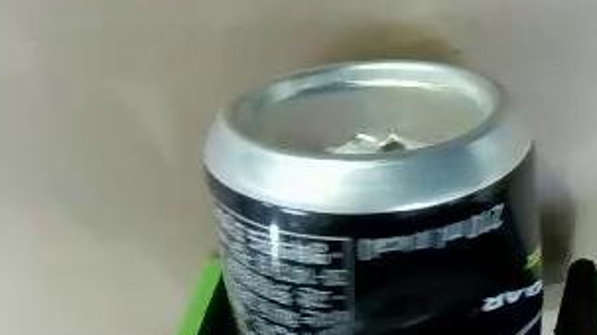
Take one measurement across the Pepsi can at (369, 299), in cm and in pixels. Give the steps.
Real span ≈ 4.7 cm
Opposite edges: (235, 311), (540, 285)
Span in the image = √((540 - 235)² + (311 - 285)²) = 306 px
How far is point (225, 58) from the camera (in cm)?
13.0
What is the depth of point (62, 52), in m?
0.13
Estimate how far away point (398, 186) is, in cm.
9.2
